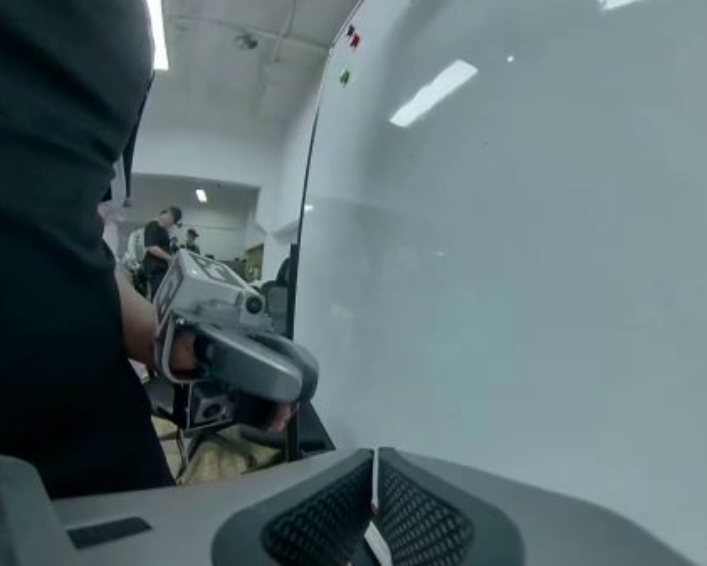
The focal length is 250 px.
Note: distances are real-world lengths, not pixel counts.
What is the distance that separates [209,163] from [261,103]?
36.78 inches

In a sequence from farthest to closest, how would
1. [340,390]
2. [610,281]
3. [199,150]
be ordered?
[199,150] → [340,390] → [610,281]

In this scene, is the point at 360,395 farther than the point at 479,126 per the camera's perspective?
Yes

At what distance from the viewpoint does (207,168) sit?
114.08 inches

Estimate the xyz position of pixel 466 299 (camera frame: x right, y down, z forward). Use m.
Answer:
(0.071, 0.009, 0.151)

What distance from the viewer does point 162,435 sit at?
1.18m

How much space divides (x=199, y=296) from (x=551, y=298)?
25.1cm

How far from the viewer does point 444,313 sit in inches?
6.62

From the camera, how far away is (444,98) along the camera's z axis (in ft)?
0.61

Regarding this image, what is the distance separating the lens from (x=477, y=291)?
0.469 ft

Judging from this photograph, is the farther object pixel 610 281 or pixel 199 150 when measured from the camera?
pixel 199 150

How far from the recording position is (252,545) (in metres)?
0.04

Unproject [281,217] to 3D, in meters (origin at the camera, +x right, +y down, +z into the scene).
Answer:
(-0.796, -0.730, 2.813)

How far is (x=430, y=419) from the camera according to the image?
0.541 feet

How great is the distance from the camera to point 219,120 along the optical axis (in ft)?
9.16

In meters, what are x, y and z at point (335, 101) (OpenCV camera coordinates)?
(-0.044, -0.373, 0.484)

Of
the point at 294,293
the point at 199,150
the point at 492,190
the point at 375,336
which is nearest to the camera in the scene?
the point at 492,190

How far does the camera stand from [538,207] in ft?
0.36

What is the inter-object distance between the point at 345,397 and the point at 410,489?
0.847ft

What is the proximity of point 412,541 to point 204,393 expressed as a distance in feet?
0.64

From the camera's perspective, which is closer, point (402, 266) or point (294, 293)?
point (402, 266)

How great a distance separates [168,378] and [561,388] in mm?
261

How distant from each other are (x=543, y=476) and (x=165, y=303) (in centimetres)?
29.8
